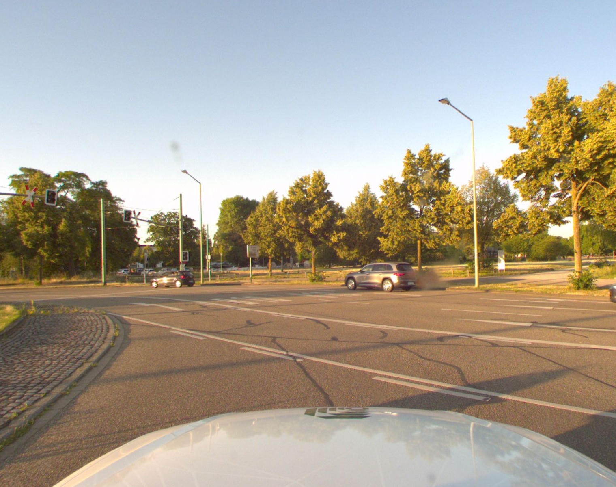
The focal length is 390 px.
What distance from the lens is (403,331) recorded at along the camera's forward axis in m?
8.55

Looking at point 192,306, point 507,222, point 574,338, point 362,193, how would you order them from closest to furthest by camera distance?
point 574,338 → point 192,306 → point 507,222 → point 362,193

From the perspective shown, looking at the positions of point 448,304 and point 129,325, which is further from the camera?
point 448,304

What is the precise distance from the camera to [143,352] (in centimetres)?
702

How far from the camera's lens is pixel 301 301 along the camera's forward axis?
16573mm

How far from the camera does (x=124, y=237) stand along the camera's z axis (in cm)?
6221

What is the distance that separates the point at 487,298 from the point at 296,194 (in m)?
19.8

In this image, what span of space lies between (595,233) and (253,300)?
42359 millimetres

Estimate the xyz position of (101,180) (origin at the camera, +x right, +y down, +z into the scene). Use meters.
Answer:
(-26.56, -7.95, 53.15)

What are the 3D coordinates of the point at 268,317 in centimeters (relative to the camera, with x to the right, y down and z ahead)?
(-110, 211, 1130)

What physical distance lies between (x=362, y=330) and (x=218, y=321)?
13.9ft

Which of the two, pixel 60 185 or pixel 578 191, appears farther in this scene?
pixel 60 185

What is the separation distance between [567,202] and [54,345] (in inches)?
867

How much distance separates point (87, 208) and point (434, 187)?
1667 inches

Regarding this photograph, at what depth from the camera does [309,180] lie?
34.6 m

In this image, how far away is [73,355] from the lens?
6.67 metres

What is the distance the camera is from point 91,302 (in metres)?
18.8

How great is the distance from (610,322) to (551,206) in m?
12.1

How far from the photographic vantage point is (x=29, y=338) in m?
8.30

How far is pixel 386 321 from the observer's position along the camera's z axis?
10.2m

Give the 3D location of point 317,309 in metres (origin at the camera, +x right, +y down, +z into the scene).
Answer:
(0.37, 2.22, 13.27)

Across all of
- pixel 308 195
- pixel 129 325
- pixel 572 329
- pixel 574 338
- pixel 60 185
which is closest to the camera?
pixel 574 338

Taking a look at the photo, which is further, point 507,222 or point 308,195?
point 308,195
